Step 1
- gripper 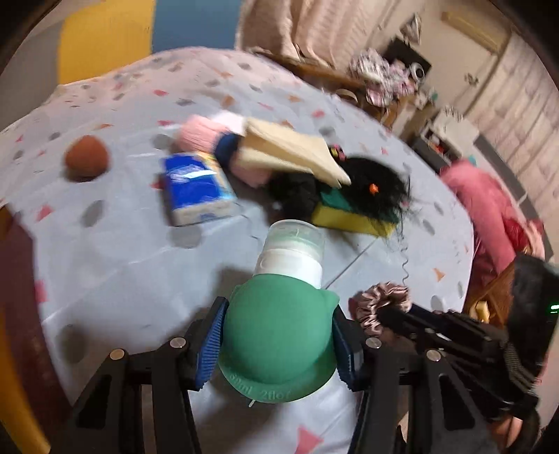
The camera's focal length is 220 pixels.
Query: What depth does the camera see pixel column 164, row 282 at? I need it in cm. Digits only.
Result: 14.4
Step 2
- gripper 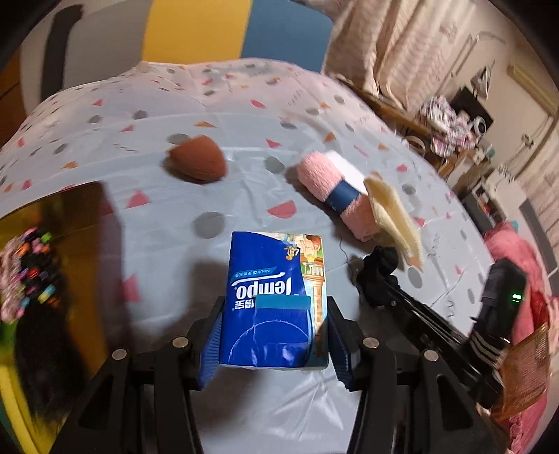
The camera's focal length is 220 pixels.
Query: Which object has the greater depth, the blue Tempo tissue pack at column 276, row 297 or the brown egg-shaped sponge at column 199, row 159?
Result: brown egg-shaped sponge
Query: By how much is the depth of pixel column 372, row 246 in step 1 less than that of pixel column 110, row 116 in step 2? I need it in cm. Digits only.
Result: 5.0
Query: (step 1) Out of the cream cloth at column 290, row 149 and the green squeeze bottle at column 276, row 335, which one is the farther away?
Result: cream cloth
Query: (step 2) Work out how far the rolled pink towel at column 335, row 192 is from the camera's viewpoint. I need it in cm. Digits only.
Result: 23.6
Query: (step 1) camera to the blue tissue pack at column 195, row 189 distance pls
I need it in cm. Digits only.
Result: 17.2
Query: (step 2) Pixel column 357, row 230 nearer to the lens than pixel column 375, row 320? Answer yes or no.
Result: no
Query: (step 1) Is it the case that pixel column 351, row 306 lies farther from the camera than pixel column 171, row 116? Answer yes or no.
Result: no
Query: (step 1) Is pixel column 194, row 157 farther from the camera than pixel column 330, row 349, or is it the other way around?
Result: pixel column 194, row 157
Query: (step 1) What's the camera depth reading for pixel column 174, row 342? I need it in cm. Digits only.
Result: 7.2
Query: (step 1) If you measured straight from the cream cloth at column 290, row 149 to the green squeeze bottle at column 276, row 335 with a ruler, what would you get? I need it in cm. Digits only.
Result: 15.5
